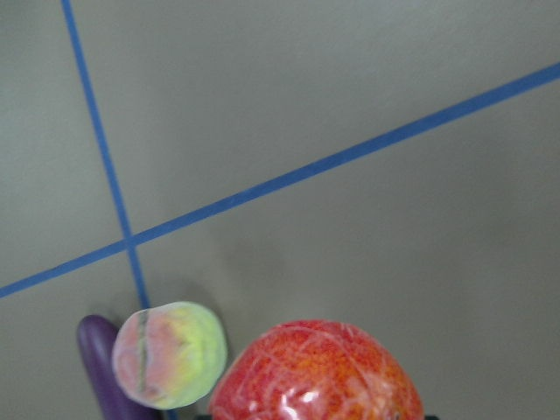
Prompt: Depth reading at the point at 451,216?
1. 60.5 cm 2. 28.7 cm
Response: 2

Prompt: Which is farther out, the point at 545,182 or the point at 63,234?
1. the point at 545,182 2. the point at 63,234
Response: 2

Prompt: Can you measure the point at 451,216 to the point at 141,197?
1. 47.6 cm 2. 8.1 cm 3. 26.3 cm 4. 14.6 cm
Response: 3

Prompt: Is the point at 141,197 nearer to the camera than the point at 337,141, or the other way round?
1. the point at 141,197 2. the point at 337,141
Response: 2

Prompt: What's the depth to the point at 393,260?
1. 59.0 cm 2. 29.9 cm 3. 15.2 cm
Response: 2

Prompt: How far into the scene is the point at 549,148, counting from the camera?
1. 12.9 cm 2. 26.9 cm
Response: 2

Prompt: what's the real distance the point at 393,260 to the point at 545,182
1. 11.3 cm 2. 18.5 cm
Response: 1

